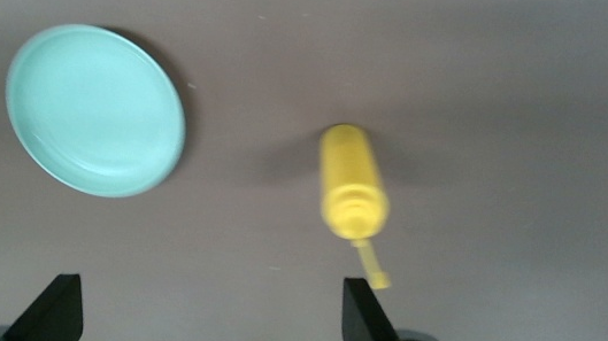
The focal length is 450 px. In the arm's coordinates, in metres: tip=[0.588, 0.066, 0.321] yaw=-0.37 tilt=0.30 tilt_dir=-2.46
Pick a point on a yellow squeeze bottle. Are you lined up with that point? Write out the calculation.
Yellow squeeze bottle: at (354, 198)
Going straight down, the gripper lands at: (279, 69)
Error right in the image ≈ 0.070 m
Error up in the image ≈ -0.064 m
Image right, in the arm's axes = (cos(yaw), sin(yaw)) = (cos(-0.37), sin(-0.37)) = (0.932, -0.362)
Image up, in the arm's axes = (-sin(yaw), cos(yaw)) = (0.362, 0.932)
Move = error right * image right + error up * image up = 0.070 * (0.932, -0.362) + (-0.064) * (0.362, 0.932) = (0.042, -0.085) m
Goal = tip + move = (0.588, 0.066) + (0.042, -0.085) = (0.630, -0.019) m
Distance to move = sqrt(0.042^2 + (-0.085)^2) = 0.095 m
Lined up (within 0.02 m)? 0.095 >= 0.02, so no
